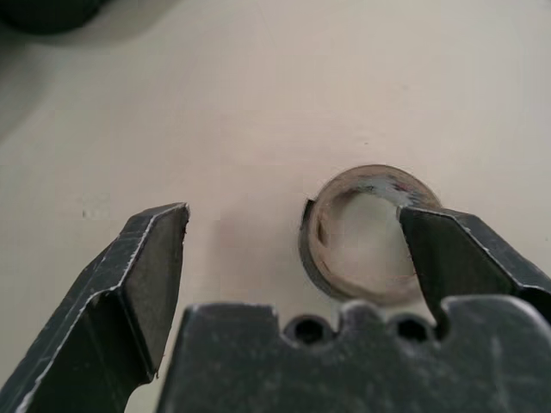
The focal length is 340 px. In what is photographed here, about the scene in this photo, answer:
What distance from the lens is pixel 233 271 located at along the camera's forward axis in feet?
0.400

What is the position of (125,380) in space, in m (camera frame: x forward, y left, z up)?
(0.062, 0.027, -0.032)

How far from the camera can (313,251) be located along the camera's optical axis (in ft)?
0.371

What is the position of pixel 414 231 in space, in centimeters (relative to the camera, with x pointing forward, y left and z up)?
(9.5, -4.0, -0.7)

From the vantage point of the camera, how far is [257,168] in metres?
0.138

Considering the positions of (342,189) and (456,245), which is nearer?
(456,245)

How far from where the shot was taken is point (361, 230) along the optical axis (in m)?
0.128

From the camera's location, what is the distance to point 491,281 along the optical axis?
0.065 meters

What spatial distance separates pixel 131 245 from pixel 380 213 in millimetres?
94

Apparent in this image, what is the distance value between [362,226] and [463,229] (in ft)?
0.182

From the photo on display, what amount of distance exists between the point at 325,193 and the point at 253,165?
1.31 inches

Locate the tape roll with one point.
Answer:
(366,233)

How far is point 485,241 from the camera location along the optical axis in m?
0.069

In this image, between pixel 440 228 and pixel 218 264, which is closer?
pixel 440 228

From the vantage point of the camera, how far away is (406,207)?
0.099m

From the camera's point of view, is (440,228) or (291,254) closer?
(440,228)

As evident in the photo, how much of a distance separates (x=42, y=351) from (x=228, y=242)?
0.077 metres

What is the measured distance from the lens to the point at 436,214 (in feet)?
0.275
